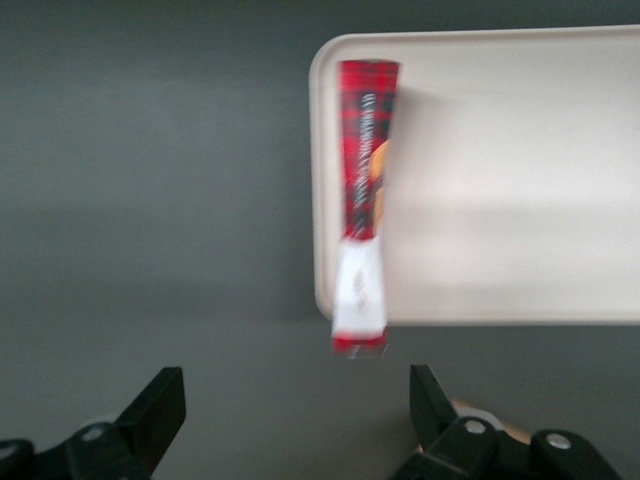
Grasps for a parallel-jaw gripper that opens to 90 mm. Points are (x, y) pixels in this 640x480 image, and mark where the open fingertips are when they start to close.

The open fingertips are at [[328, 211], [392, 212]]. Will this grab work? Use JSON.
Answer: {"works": true}

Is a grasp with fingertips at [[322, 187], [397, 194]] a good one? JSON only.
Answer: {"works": true}

